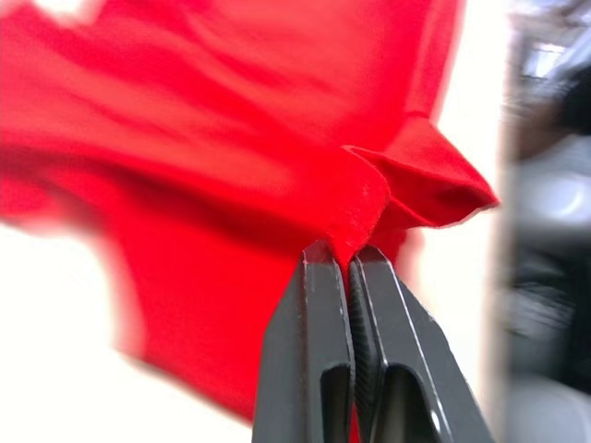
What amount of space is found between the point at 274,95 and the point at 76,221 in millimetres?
122

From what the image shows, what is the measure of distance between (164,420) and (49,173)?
0.406ft

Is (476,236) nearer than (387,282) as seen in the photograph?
No

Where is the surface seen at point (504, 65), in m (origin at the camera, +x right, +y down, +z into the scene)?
(0.165, -0.122, 0.282)

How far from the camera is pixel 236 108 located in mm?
200

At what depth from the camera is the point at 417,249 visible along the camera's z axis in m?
0.186

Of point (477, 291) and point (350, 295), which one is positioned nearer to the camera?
point (350, 295)

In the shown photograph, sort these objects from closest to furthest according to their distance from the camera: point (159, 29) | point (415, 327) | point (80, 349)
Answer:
point (415, 327) → point (80, 349) → point (159, 29)

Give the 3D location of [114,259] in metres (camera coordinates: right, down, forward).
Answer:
(-0.080, 0.017, 0.161)

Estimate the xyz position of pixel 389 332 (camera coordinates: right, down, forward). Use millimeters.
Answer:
(16, 19, 62)

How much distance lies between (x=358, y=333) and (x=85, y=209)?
152 millimetres

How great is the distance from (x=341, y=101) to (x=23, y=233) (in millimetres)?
176

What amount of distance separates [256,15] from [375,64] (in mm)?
85

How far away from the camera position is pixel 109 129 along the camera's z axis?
180mm

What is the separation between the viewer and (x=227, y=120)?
0.641ft

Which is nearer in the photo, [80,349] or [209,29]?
[80,349]

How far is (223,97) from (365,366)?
0.178 m

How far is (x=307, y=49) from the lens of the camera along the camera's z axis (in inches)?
8.87

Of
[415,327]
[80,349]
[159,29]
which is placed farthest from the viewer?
[159,29]

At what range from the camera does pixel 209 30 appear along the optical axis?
0.223m

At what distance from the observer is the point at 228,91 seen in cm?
20.5

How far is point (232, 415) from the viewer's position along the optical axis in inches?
5.47

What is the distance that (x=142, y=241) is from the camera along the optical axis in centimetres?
16.4
